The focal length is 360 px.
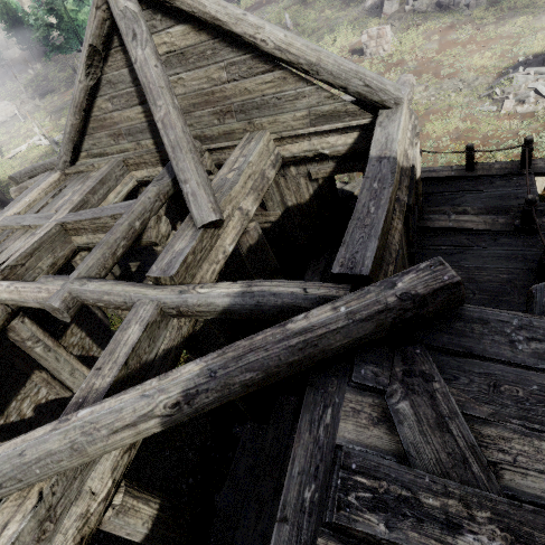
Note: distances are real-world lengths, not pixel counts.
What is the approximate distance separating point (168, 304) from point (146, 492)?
7.38 ft

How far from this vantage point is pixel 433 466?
2.35m

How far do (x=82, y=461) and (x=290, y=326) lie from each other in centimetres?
213

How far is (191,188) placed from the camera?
5.17 metres

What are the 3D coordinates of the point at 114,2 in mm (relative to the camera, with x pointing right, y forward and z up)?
(-2460, 5646, 4141)

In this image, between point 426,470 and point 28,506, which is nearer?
point 426,470

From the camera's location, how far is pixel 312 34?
2769 cm

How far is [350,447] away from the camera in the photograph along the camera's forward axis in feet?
8.32

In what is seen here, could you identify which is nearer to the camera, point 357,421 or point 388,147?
point 357,421

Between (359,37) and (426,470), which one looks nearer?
(426,470)

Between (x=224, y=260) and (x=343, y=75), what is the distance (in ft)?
11.7

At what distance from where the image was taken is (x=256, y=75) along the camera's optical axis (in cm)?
665

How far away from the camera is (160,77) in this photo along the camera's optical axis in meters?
5.45

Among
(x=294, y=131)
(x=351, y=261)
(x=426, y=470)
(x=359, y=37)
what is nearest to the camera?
(x=426, y=470)

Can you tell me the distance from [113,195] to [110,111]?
184 cm

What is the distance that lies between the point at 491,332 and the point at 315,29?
30797 millimetres

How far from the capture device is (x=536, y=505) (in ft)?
7.30

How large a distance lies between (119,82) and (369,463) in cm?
834

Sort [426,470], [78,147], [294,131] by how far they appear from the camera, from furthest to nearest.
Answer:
1. [78,147]
2. [294,131]
3. [426,470]

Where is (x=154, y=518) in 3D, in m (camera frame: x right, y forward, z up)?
(-1.41, 4.00, -2.95)

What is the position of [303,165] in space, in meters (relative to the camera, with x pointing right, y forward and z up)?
(0.63, 7.80, 2.24)

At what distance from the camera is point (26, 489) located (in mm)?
2937

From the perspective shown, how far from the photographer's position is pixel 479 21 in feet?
61.9
